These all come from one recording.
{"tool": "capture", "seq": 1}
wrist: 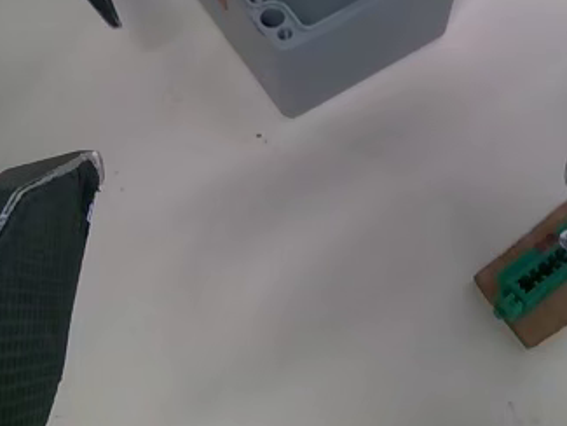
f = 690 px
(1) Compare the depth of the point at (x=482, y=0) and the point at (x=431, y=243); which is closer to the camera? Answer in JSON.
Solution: {"estimate": "point at (x=431, y=243)"}
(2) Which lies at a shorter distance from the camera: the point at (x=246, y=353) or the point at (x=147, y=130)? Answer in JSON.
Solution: {"estimate": "point at (x=246, y=353)"}
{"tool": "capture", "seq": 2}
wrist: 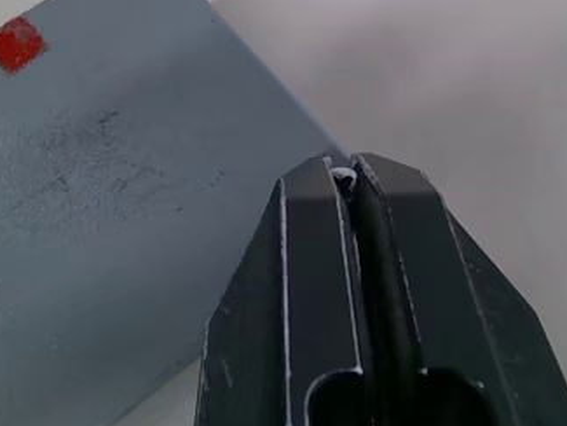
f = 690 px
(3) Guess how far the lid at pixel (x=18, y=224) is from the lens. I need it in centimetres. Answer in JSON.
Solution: {"estimate_cm": 11}
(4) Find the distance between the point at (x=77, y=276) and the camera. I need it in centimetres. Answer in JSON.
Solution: {"estimate_cm": 11}
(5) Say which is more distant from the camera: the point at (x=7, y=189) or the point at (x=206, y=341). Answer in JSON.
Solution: {"estimate": "point at (x=7, y=189)"}
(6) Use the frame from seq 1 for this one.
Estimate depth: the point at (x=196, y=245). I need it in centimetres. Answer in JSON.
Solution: {"estimate_cm": 23}
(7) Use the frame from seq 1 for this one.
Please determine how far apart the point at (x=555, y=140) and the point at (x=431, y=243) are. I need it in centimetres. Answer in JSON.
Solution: {"estimate_cm": 6}
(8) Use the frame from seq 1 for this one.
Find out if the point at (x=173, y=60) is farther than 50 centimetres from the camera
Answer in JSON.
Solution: {"estimate": false}
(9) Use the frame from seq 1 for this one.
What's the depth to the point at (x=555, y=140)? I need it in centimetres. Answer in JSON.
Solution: {"estimate_cm": 23}
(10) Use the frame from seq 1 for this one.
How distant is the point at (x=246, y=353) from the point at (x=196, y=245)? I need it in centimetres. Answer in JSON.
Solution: {"estimate_cm": 4}
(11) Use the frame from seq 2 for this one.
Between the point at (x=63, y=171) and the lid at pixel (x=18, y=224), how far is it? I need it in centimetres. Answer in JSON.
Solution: {"estimate_cm": 1}
